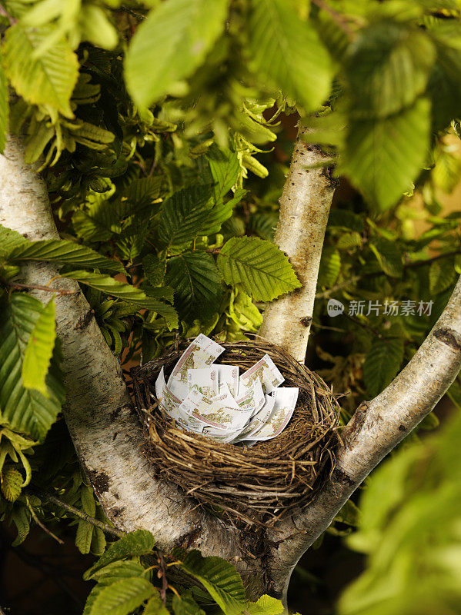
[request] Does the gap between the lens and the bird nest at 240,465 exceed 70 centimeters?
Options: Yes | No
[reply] No
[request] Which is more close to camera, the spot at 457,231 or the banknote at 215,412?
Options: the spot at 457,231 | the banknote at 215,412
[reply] the banknote at 215,412
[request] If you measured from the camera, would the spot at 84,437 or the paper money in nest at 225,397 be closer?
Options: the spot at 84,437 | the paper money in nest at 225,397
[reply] the spot at 84,437
